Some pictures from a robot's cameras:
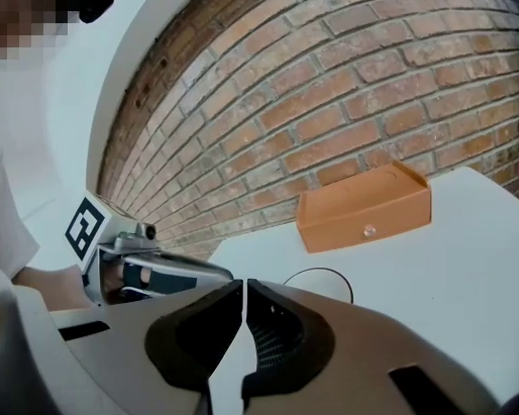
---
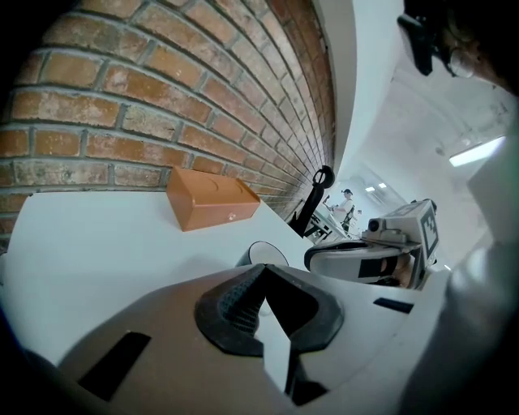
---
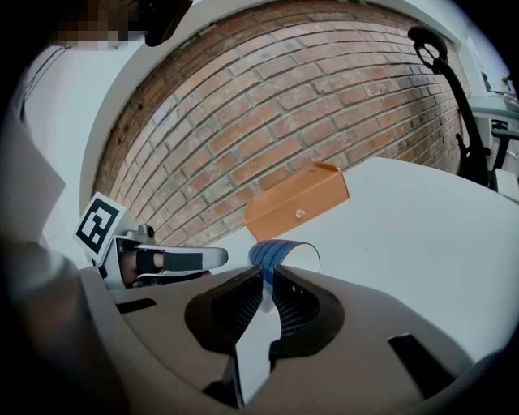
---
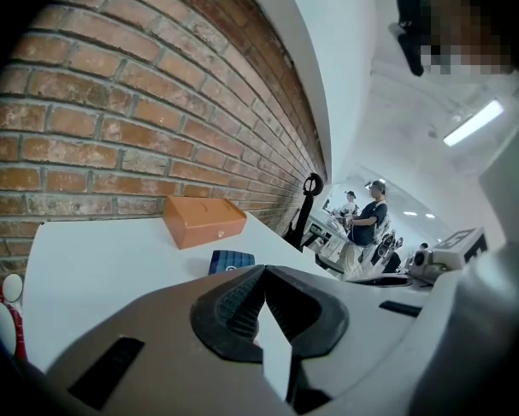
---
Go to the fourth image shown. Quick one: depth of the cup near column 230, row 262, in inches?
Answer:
~9.8 in
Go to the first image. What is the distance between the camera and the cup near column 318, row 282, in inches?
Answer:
~9.6 in
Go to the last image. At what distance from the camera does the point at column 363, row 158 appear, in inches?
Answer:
~88.6 in
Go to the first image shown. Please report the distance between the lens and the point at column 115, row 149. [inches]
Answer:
~22.4 in
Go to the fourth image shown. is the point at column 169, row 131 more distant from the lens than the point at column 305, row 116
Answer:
nope
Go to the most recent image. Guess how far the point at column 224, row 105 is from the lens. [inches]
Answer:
~12.1 in
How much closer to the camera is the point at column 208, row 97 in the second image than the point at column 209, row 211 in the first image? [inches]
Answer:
13.7 in
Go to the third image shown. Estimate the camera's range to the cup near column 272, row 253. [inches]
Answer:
~5.4 in
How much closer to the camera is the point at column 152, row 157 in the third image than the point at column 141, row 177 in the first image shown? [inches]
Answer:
9.8 in
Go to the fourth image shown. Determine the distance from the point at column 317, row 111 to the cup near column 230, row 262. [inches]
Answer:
~31.3 in
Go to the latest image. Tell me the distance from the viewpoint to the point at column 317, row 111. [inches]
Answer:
~22.2 in
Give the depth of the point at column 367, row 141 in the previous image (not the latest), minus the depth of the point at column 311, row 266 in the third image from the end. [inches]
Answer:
7.7 in
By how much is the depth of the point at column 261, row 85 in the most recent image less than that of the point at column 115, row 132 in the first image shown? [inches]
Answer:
6.7 in
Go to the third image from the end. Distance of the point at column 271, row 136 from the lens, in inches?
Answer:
~16.9 in
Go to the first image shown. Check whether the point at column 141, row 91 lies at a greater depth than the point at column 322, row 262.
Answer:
yep
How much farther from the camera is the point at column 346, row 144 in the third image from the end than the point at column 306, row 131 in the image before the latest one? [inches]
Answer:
20.1 in
